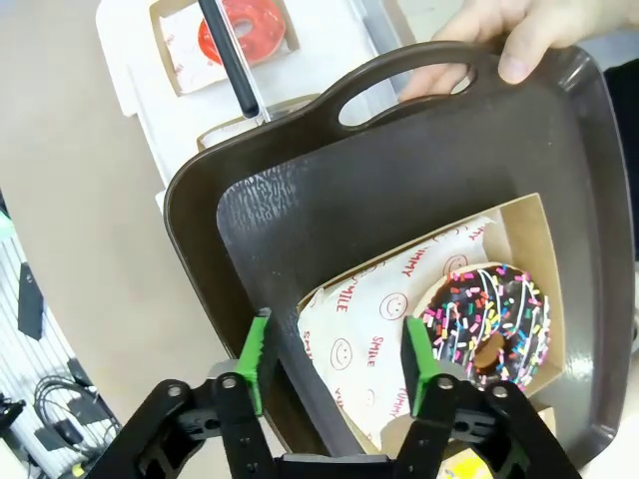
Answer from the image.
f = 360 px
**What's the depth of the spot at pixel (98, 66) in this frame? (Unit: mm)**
358

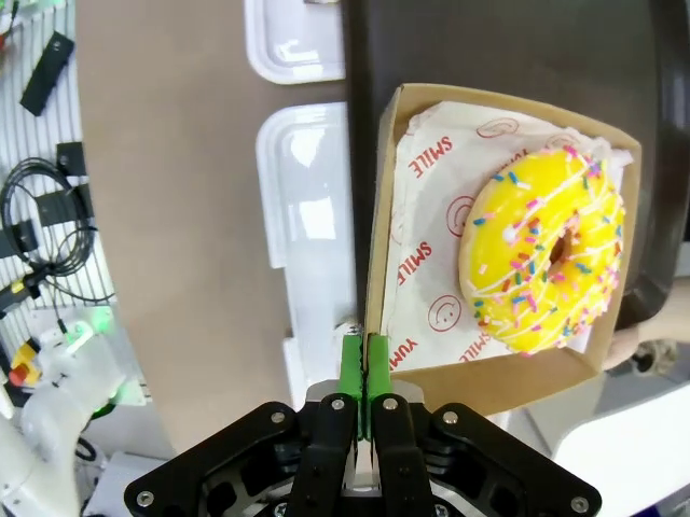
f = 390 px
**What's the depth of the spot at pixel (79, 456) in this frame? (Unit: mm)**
1808

